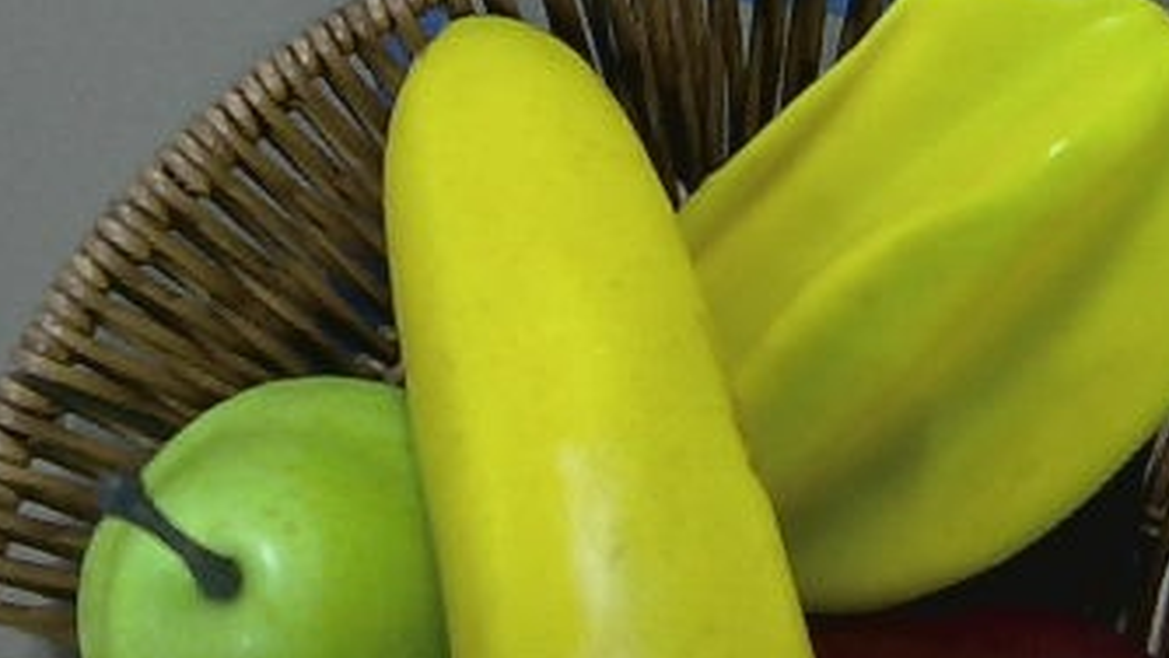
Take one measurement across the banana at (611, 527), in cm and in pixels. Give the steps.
Actual span ≈ 3.6 cm
Edge pixels: (440, 549), (766, 508)
Apparent span = √((766 - 440)² + (549 - 508)²) = 329 px
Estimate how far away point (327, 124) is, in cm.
25.0
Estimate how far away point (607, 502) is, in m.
0.168
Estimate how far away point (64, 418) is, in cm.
24.2
